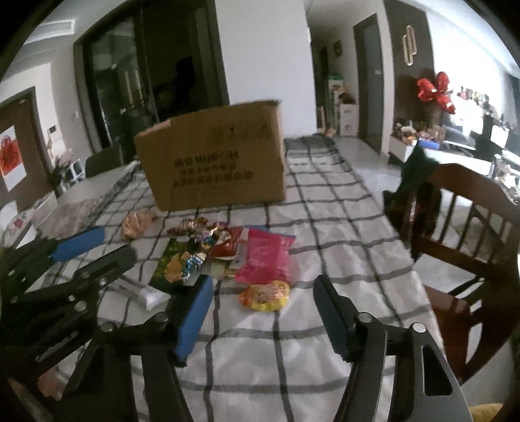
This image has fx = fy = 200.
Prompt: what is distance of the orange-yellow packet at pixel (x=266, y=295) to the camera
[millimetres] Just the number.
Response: 174

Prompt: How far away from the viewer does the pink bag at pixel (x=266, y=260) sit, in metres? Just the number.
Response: 0.200

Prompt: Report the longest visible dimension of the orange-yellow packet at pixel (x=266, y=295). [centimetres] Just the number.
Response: 4.7

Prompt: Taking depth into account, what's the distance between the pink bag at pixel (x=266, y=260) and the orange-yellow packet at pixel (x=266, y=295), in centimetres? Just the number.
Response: 3.9

